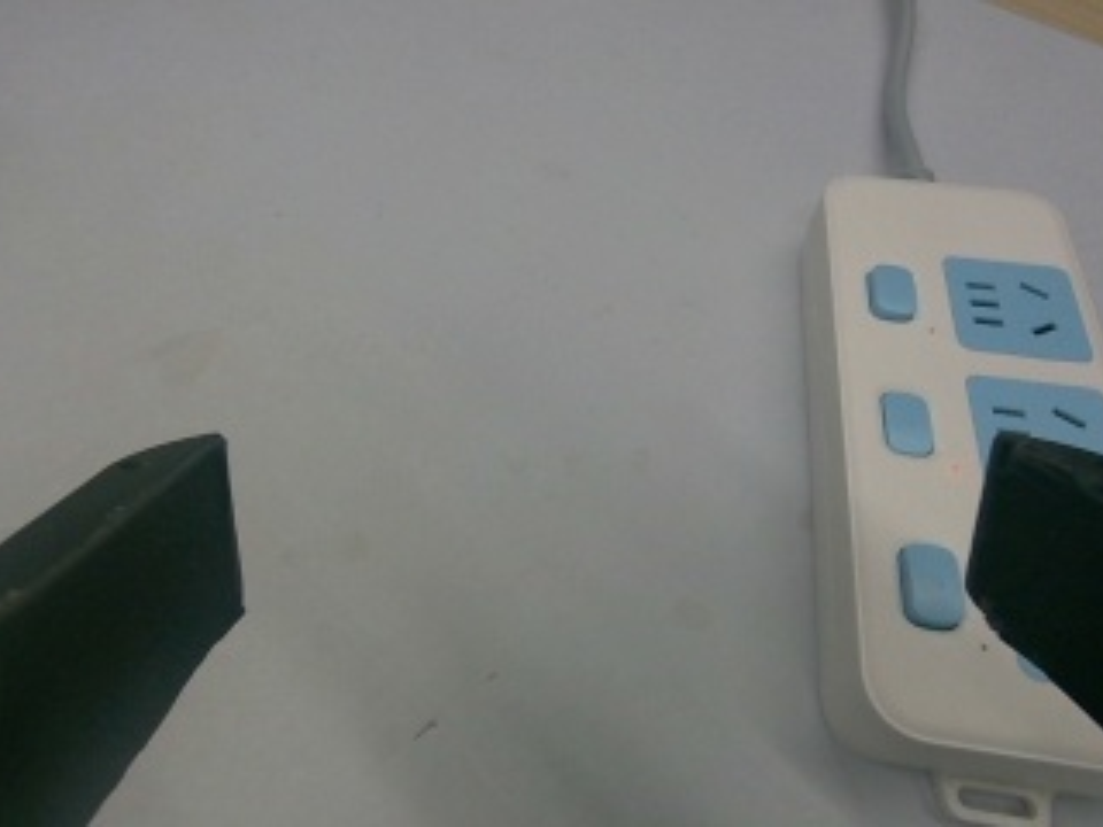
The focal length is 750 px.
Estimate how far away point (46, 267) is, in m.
0.254
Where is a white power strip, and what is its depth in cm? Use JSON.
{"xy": [956, 353], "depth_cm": 19.4}
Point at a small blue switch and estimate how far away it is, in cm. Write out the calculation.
Position in the image: (932, 594)
Edge pixels: (932, 546), (932, 628)
Size in pixels = 628 - 546 = 82 px
Physical size ≈ 1.8 cm
Depth = focal length · physical size / size in pixels = 750 · 1.8 / 82 = 16.5 cm
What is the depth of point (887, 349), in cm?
19.6
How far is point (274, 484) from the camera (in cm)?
20.8
